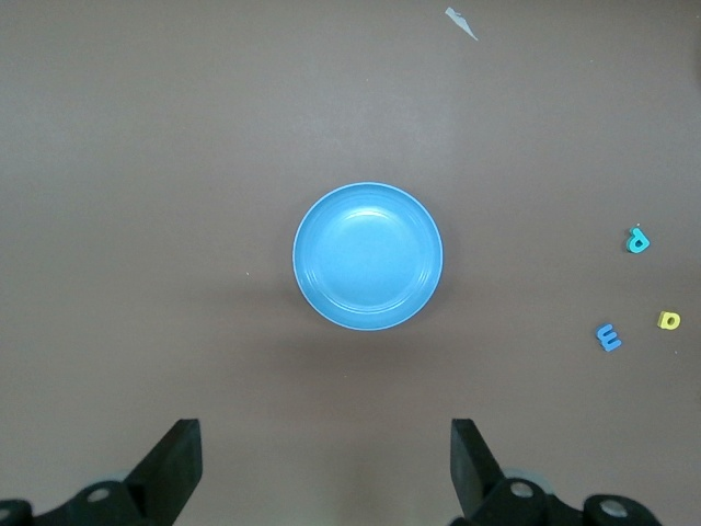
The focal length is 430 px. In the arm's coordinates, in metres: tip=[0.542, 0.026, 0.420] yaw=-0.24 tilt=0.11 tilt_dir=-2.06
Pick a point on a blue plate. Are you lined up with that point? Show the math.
Blue plate: pixel (368, 249)
Going straight down, the gripper lands at: (354, 253)
Error right in the image ≈ 0.019 m
Error up in the image ≈ 0.006 m
Image right, in the arm's axes = (cos(yaw), sin(yaw)) = (cos(-0.24), sin(-0.24)) = (0.971, -0.238)
Image up, in the arm's axes = (-sin(yaw), cos(yaw)) = (0.238, 0.971)
Move = error right * image right + error up * image up = 0.019 * (0.971, -0.238) + 0.006 * (0.238, 0.971) = (0.020, 0.001) m
New position = tip + move = (0.542, 0.026) + (0.020, 0.001) = (0.562, 0.027) m
Distance to move = sqrt(0.020^2 + 0.001^2) = 0.02002 m
Lined up (within 0.02 m)? 0.02002 >= 0.02, so no
